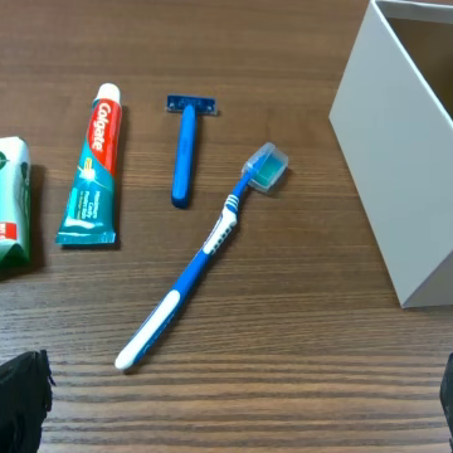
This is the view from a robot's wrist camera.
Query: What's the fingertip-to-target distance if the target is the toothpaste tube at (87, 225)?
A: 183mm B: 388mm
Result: A
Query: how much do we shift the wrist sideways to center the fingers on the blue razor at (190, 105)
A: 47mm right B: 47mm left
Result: B
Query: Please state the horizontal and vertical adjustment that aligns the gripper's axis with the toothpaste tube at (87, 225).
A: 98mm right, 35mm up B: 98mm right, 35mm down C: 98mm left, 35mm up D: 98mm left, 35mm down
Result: D
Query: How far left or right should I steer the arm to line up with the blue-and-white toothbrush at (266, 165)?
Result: 12mm right.
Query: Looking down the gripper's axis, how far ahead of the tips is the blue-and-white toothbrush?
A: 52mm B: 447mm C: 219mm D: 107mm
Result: C
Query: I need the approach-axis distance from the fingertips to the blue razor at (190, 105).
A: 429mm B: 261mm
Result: B
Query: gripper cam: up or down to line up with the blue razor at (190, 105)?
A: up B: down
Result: A
